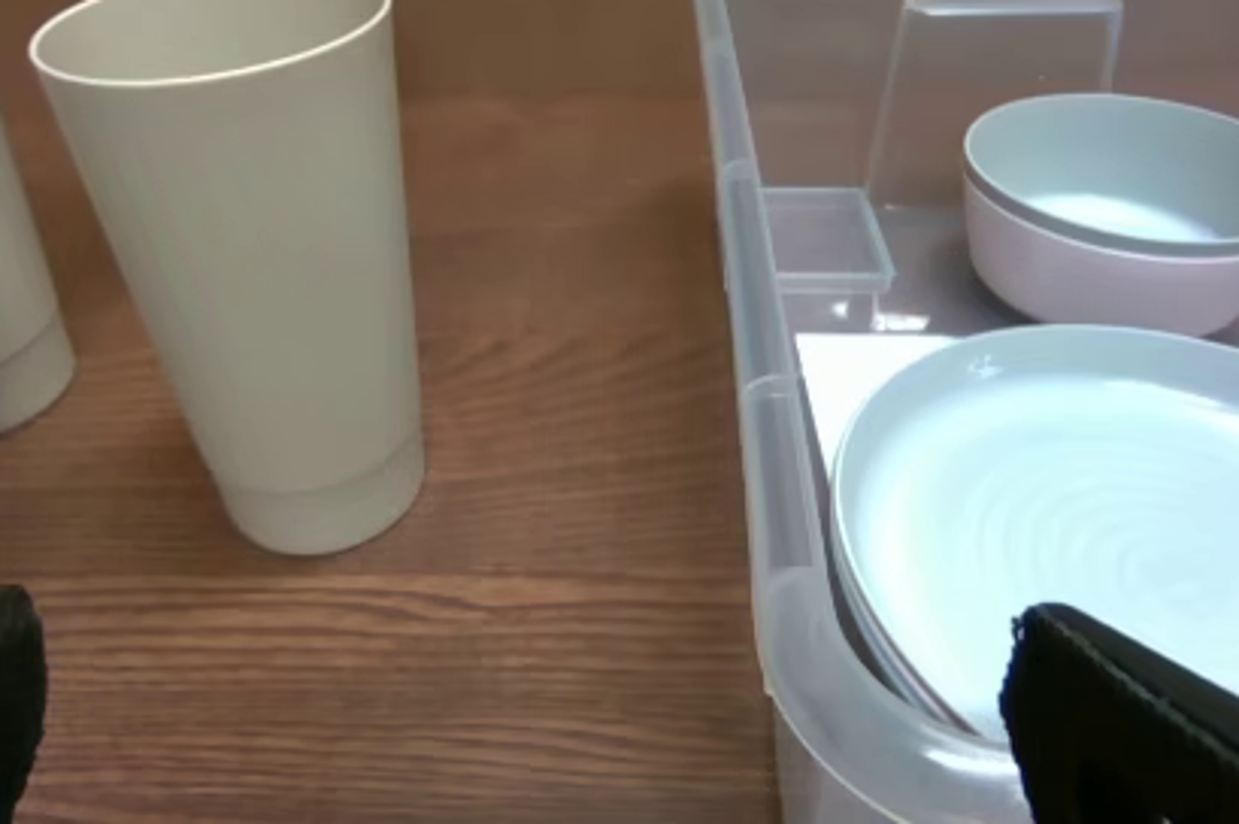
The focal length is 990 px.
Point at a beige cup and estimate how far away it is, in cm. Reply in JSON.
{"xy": [216, 131], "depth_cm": 22.1}
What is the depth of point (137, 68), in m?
0.28
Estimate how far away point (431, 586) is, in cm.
30.4
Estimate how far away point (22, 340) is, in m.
0.37
